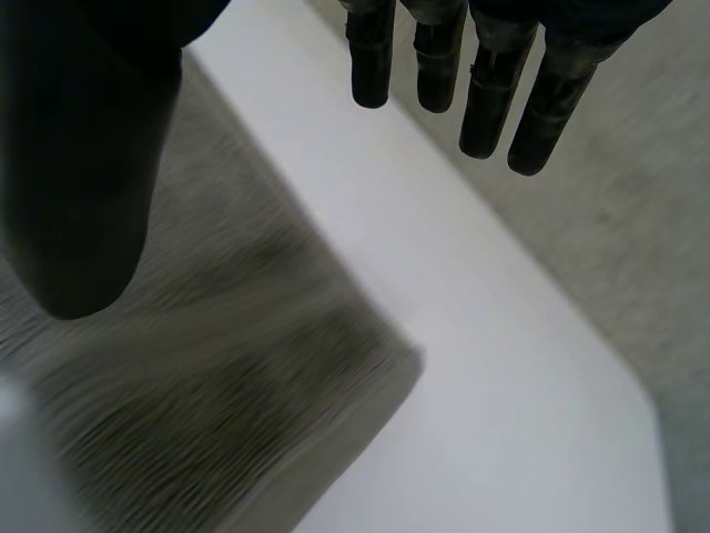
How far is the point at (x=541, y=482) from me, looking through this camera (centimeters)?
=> 32.5
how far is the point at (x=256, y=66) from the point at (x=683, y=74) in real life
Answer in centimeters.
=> 48.8
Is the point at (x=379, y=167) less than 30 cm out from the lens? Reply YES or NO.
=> NO
